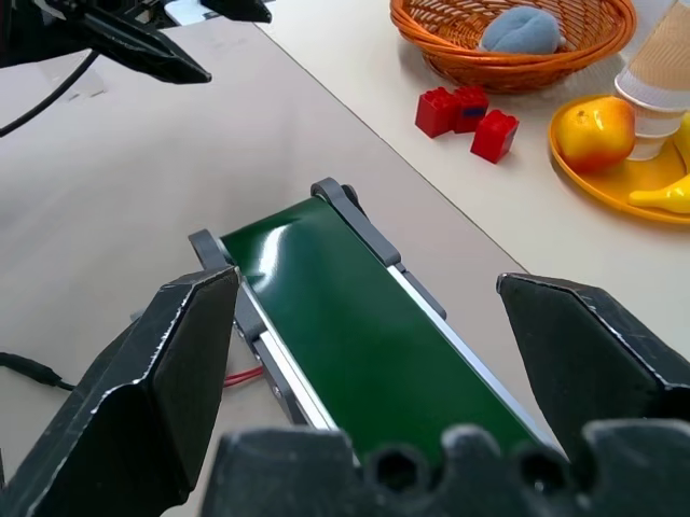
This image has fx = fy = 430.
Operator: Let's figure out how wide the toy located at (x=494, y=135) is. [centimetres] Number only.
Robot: 3.8
